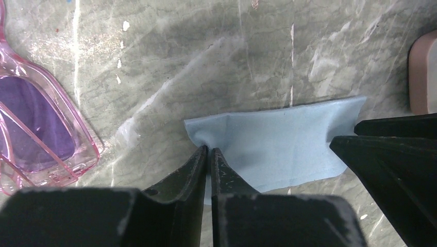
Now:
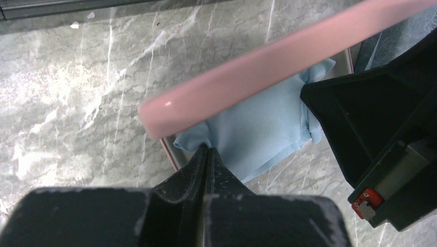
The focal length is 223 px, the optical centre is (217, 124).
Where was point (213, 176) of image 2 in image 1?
on the gripper
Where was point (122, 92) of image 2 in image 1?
[396, 13]
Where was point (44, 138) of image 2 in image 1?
[334, 46]
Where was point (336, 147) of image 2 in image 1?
moved
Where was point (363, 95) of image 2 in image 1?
moved
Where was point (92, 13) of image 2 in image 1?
out of view
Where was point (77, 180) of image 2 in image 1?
[341, 90]
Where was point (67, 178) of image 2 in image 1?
[336, 87]
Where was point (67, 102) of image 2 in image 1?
[359, 15]
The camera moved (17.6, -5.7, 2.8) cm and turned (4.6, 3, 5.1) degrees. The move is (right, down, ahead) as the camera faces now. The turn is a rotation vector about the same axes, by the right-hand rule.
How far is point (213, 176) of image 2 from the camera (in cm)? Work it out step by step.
Same point in image 1: it moves with the camera, so can't triangulate
Depth by eye ≈ 9.2 cm
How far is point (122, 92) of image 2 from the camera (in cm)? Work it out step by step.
Same point in image 1: (396, 13)
Lens distortion: small
With the camera's turn undone = (396, 13) rotated by (-4.6, -3, -5.1) degrees = (363, 25)
Disparity in x = 363 - 122 = 241 px
Pixels from centre = 363 - 217 = 146 px
Depth = (focal length × move right - pixels from centre × move ahead) / disparity = (223 × 17.6 - 146 × 2.8) / 241 = (3924.8 - 408.8) / 241 = 3516 / 241 = 14.6 cm
